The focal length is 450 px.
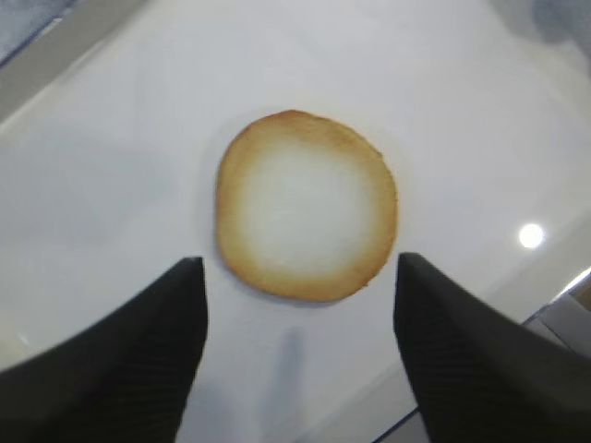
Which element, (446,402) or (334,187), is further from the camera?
(334,187)

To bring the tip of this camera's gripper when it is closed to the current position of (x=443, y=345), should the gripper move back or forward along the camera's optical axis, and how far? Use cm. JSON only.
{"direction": "back", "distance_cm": 3.2}

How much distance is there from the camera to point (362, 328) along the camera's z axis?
9.72 inches

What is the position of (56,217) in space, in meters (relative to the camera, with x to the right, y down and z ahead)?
(-0.123, 0.009, 0.233)

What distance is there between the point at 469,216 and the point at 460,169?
2.6 cm

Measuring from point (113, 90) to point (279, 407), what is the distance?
0.189m

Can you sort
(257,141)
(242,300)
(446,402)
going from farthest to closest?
1. (242,300)
2. (257,141)
3. (446,402)

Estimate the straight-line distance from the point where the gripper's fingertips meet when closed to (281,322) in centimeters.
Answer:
13.0

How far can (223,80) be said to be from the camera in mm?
228

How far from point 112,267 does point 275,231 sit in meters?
0.089

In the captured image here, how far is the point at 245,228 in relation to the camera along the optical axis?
0.732ft

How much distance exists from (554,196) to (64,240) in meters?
0.258

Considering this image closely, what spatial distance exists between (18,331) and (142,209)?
0.301ft

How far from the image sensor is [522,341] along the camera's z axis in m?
0.077

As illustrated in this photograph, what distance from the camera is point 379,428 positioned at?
250 millimetres

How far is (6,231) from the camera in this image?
0.766 feet

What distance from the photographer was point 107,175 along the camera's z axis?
0.760ft

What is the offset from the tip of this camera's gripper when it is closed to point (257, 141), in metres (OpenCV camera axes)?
(-0.020, -0.057, 0.098)

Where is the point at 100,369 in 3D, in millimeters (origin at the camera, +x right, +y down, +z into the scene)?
(-29, 25, 67)

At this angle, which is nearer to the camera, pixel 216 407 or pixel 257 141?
pixel 257 141

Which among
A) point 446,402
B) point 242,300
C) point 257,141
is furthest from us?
point 242,300

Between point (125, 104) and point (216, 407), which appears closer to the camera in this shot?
point (125, 104)

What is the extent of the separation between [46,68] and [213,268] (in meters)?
0.126

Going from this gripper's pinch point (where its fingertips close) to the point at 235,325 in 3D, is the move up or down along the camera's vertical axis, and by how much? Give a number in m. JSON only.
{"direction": "down", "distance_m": 0.039}

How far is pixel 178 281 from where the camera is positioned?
0.101m

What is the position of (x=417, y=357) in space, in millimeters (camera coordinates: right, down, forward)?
(28, 36, 104)

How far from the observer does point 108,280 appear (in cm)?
23.9
